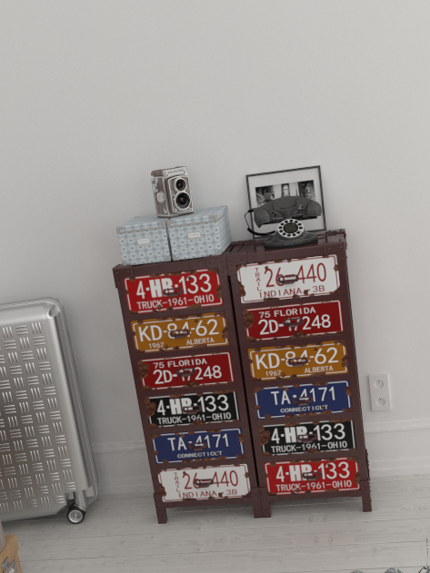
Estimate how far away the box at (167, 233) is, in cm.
270.3
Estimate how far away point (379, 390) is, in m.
2.91
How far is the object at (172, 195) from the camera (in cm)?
266.4
